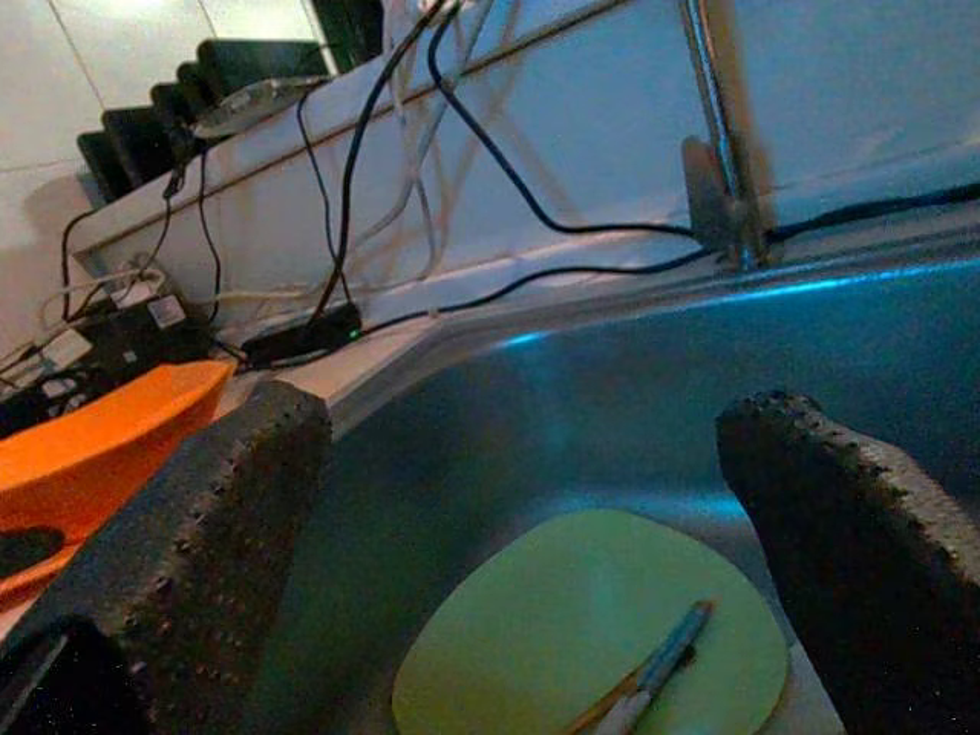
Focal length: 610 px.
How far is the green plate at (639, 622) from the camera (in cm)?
38.1
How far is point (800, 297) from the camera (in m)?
0.357
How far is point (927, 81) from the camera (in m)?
0.369
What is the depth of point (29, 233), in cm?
80.4
